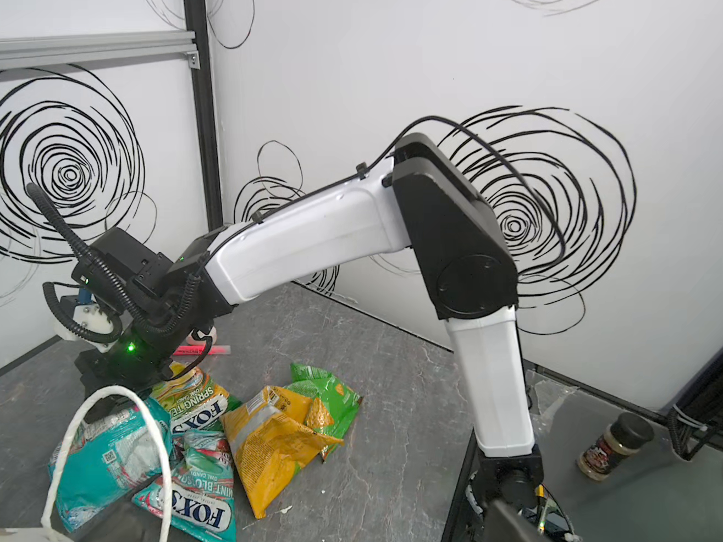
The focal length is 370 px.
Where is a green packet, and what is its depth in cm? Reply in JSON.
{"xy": [315, 383], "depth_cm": 55.8}
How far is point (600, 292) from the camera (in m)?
0.594
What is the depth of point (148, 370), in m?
0.420
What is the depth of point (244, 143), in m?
0.826
